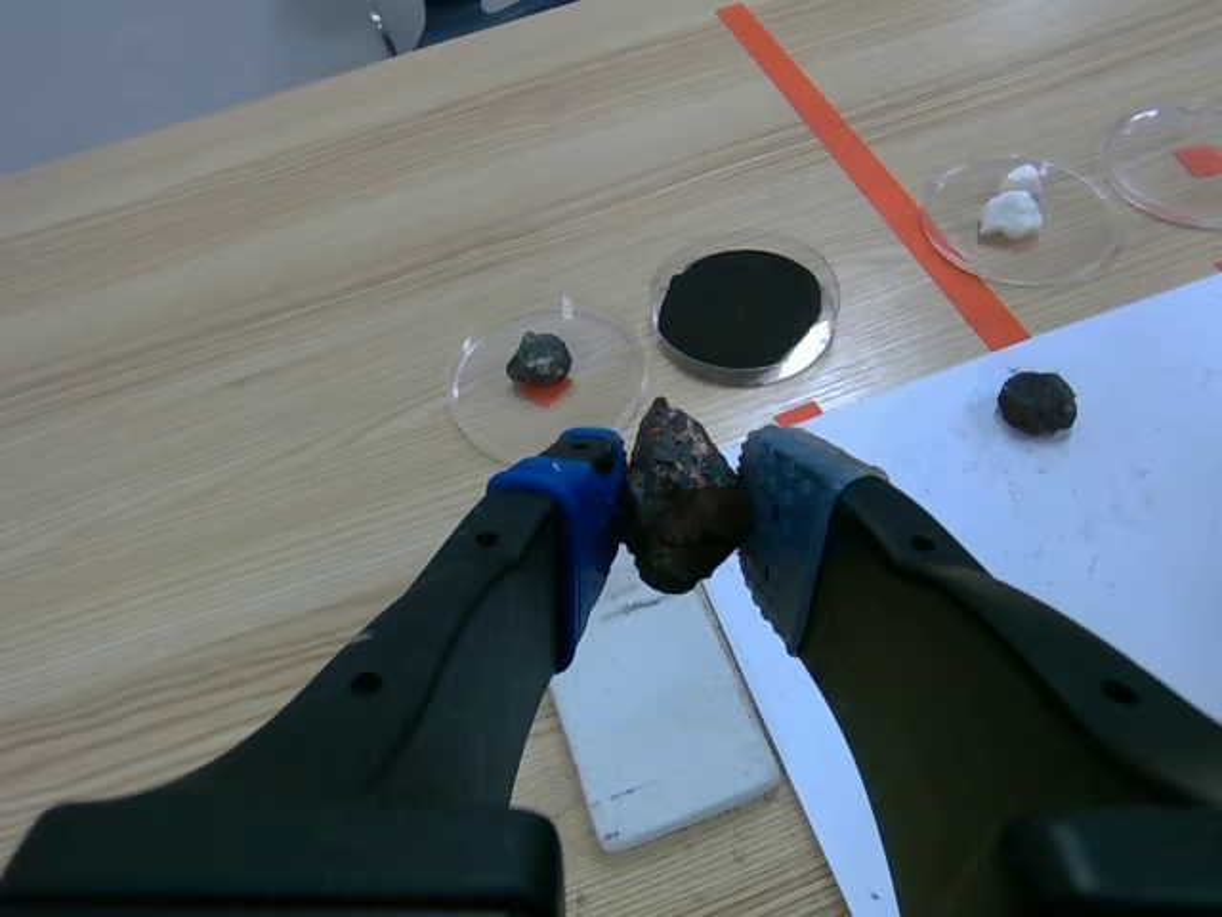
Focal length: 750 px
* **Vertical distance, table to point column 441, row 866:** 9 inches
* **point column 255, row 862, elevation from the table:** 9 inches
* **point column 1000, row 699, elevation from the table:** 7 inches
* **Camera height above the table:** 11 inches
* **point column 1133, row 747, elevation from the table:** 8 inches
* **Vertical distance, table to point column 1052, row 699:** 8 inches
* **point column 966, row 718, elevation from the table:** 7 inches
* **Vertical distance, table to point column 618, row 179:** 0 inches
